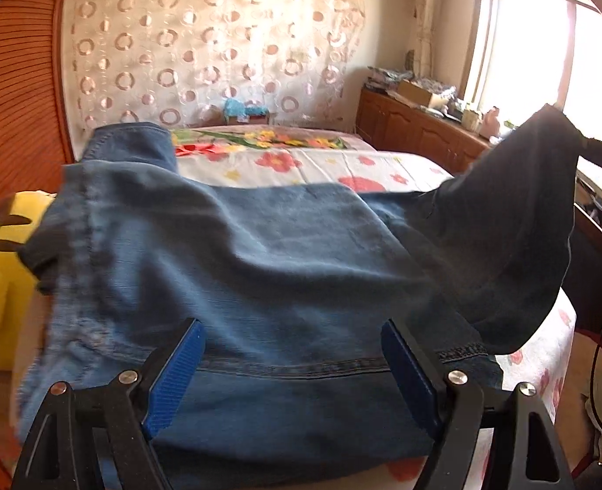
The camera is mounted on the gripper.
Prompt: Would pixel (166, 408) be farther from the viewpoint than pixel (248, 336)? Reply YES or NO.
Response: NO

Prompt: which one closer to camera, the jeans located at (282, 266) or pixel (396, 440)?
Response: Pixel (396, 440)

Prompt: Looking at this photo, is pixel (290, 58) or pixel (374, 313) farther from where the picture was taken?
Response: Pixel (290, 58)

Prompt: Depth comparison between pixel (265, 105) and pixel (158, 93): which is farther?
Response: Pixel (265, 105)

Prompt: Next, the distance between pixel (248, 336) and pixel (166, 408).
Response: 9.1 centimeters

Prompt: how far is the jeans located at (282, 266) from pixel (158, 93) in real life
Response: 192.6 centimeters

